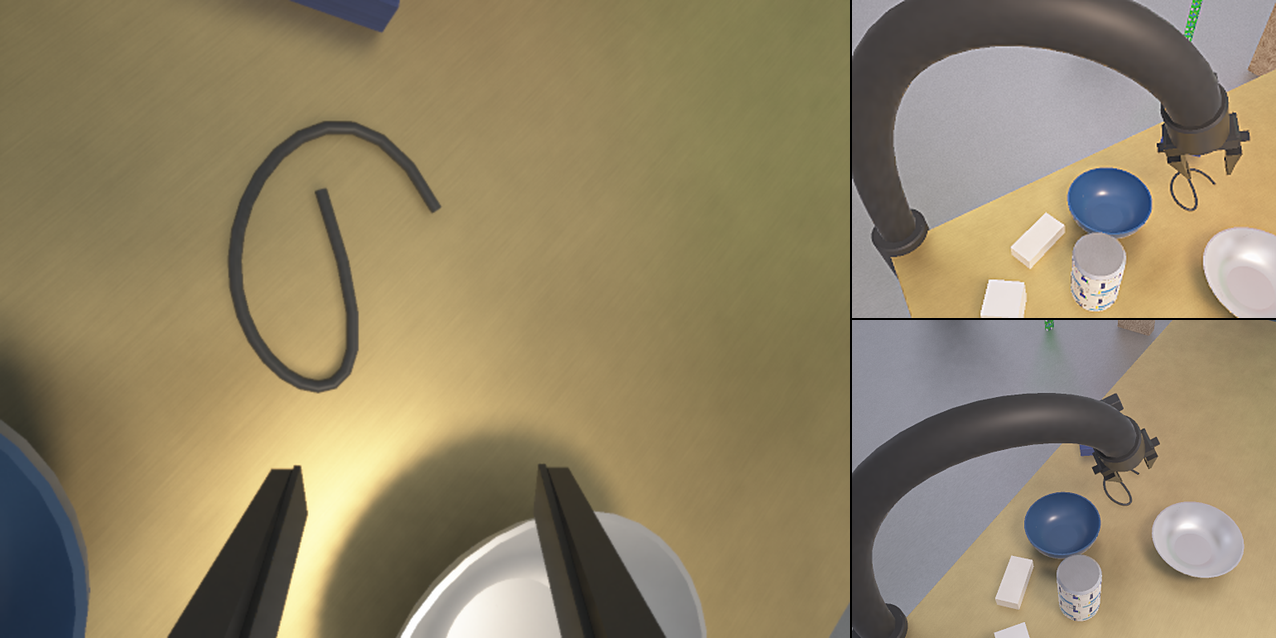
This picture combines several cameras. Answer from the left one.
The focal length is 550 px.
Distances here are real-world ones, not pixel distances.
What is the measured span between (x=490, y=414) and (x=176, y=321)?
0.14 meters

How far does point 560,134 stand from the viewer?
0.890ft

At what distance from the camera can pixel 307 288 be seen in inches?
9.04

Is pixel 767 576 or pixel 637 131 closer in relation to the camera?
pixel 637 131

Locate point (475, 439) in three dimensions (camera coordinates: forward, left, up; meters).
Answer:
(0.262, -0.024, -0.057)

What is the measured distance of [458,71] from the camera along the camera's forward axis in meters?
0.25

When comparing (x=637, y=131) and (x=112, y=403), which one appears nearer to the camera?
(x=112, y=403)

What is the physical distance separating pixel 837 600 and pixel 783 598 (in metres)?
0.05

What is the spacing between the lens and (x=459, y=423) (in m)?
0.26

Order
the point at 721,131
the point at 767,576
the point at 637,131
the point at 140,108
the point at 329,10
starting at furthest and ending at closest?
the point at 767,576, the point at 721,131, the point at 637,131, the point at 329,10, the point at 140,108

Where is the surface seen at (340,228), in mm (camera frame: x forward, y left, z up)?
(234, 36, 38)

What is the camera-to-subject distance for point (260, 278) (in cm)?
22.3

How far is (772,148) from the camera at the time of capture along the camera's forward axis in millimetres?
325

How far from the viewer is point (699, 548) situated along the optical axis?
31.8cm

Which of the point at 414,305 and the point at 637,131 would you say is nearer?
the point at 414,305

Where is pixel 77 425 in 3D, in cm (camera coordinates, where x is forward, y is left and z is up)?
(20.2, 12.8, -3.9)

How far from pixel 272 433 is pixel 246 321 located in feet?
0.16

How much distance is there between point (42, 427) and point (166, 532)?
0.196ft

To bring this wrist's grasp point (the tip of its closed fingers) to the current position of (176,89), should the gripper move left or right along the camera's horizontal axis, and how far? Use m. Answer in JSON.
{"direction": "left", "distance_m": 0.093}

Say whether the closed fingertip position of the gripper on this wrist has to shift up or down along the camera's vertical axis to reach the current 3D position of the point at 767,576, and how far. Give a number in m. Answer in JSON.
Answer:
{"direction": "down", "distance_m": 0.120}

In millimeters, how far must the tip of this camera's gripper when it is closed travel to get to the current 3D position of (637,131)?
240

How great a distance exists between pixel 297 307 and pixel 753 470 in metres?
0.29

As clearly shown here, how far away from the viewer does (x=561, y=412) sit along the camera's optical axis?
0.28m

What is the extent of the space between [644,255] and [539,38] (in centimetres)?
12.2

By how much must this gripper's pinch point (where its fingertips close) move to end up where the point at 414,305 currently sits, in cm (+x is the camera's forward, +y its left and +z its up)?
(11.9, 0.3, 4.6)

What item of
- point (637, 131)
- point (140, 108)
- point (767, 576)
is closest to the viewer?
point (140, 108)

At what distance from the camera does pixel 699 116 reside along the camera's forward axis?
303 millimetres
